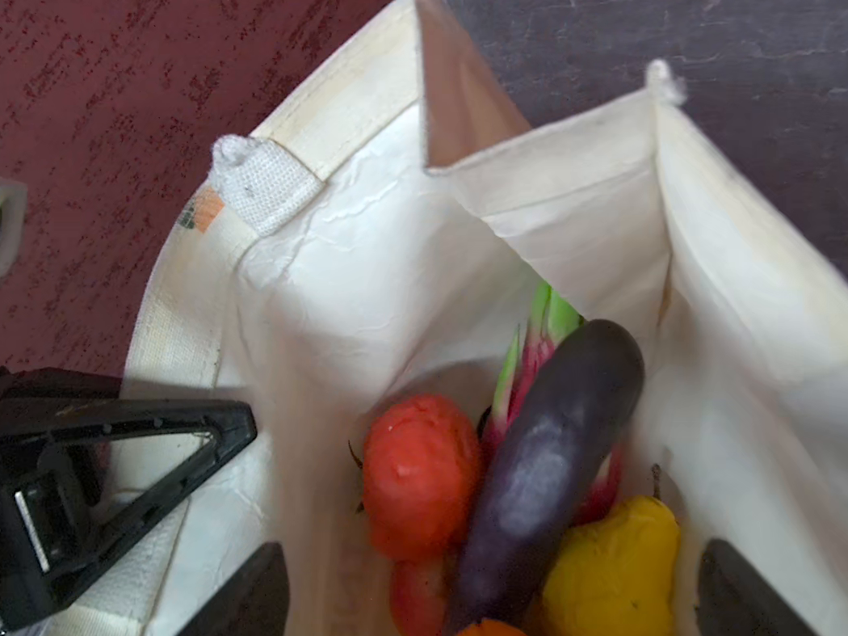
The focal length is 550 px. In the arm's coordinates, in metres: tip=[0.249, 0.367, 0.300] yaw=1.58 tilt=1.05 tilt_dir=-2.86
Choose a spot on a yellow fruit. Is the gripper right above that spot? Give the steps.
Yellow fruit: at (610, 594)
Spot straight below the gripper: (658, 590)
Gap right in the image: about -0.019 m
Gap up in the image: about -0.001 m
Image right, in the arm's axes = (cos(yaw), sin(yaw)) = (cos(1.58), sin(1.58)) = (-0.009, 1.000)
Image up, in the arm's axes = (-sin(yaw), cos(yaw)) = (-1.000, -0.009)
Move = gap right * image right + gap up * image up = -0.019 * (-0.009, 1.000) + (-0.001) * (-1.000, -0.009) = (0.001, -0.019) m
Target = tip + move = (0.249, 0.367) + (0.001, -0.019) = (0.250, 0.348) m
Length of the move = sqrt(0.001^2 + (-0.019)^2) = 0.019 m
Lined up (within 0.02 m)? 0.019 < 0.02, so yes
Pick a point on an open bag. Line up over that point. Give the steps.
Open bag: at (766, 266)
Spot straight below the gripper: (658, 590)
Gap right in the image: about 0.061 m
Gap up in the image: about 0.063 m
Image right, in the arm's axes = (cos(yaw), sin(yaw)) = (cos(1.58), sin(1.58)) = (-0.009, 1.000)
Image up, in the arm's axes = (-sin(yaw), cos(yaw)) = (-1.000, -0.009)
Move = gap right * image right + gap up * image up = 0.061 * (-0.009, 1.000) + 0.063 * (-1.000, -0.009) = (-0.064, 0.060) m
Target = tip + move = (0.249, 0.367) + (-0.064, 0.060) = (0.185, 0.427) m
Length of the move = sqrt((-0.064)^2 + 0.060^2) = 0.088 m
Already lined up (within 0.02 m)? 0.088 >= 0.02, so no
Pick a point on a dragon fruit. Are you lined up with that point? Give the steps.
Dragon fruit: at (535, 318)
Spot straight below the gripper: (658, 590)
Gap right in the image: about -0.047 m
Gap up in the image: about 0.132 m
Image right, in the arm's axes = (cos(yaw), sin(yaw)) = (cos(1.58), sin(1.58)) = (-0.009, 1.000)
Image up, in the arm's axes = (-sin(yaw), cos(yaw)) = (-1.000, -0.009)
Move = gap right * image right + gap up * image up = -0.047 * (-0.009, 1.000) + 0.132 * (-1.000, -0.009) = (-0.132, -0.048) m
Target = tip + move = (0.249, 0.367) + (-0.132, -0.048) = (0.117, 0.319) m
Length of the move = sqrt((-0.132)^2 + (-0.048)^2) = 0.140 m
Lined up (within 0.02 m)? 0.140 >= 0.02, so no
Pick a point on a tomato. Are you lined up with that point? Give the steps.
Tomato: at (419, 475)
Spot straight below the gripper: (658, 590)
Gap right in the image: about -0.097 m
Gap up in the image: about 0.047 m
Image right, in the arm's axes = (cos(yaw), sin(yaw)) = (cos(1.58), sin(1.58)) = (-0.009, 1.000)
Image up, in the arm's axes = (-sin(yaw), cos(yaw)) = (-1.000, -0.009)
Move = gap right * image right + gap up * image up = -0.097 * (-0.009, 1.000) + 0.047 * (-1.000, -0.009) = (-0.046, -0.097) m
Target = tip + move = (0.249, 0.367) + (-0.046, -0.097) = (0.203, 0.270) m
Length of the move = sqrt((-0.046)^2 + (-0.097)^2) = 0.107 m
Lined up (within 0.02 m)? 0.107 >= 0.02, so no
